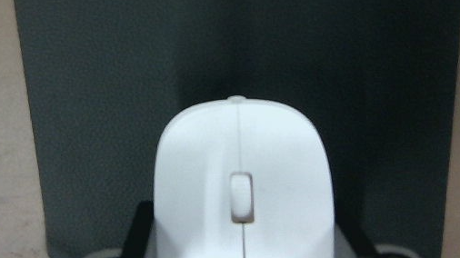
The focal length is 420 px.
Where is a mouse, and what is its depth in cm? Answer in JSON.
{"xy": [244, 194], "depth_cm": 13.6}
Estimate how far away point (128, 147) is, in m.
0.168
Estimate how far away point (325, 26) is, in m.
0.158
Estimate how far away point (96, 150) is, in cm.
16.8
